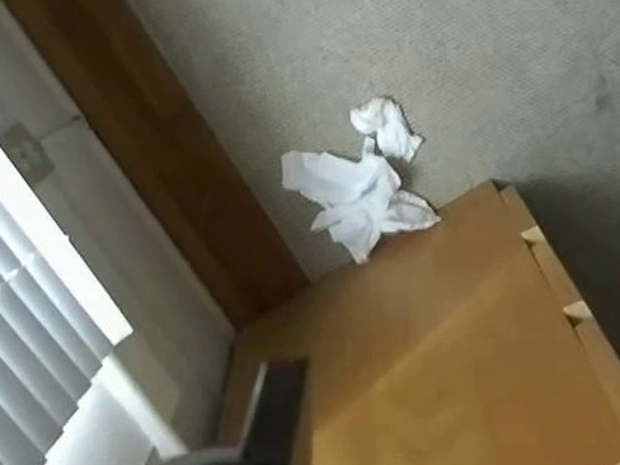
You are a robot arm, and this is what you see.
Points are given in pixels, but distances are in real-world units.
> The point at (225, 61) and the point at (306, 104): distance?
Roughly 13 cm in a straight line.
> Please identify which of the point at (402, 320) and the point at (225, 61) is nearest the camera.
The point at (402, 320) is the nearer one.
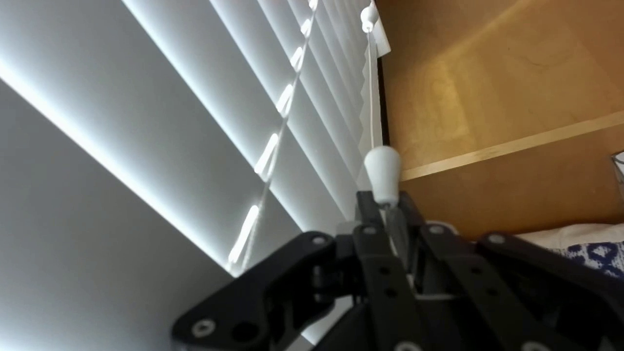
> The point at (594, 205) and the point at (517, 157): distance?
Roughly 18 cm in a straight line.
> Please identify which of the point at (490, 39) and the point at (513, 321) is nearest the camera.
The point at (513, 321) is the nearer one.
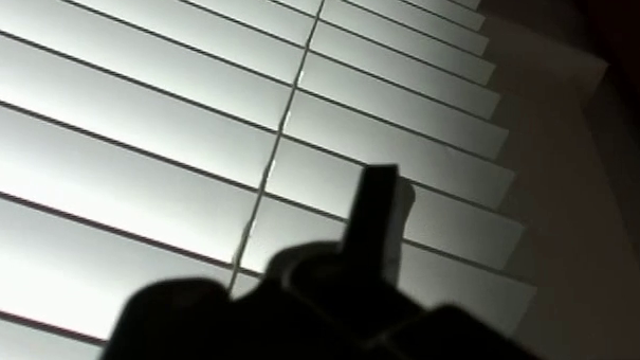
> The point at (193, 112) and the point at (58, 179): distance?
Roughly 7 cm in a straight line.
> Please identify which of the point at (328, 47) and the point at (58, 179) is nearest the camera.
The point at (58, 179) is the nearer one.
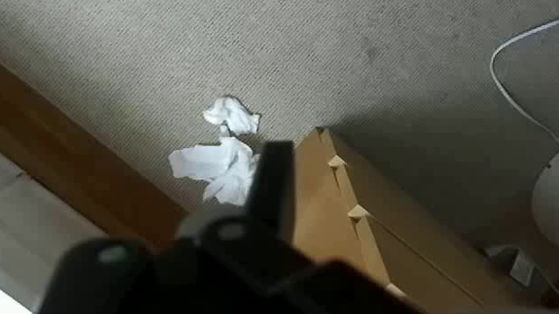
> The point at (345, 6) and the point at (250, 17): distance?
Roughly 20 cm in a straight line.
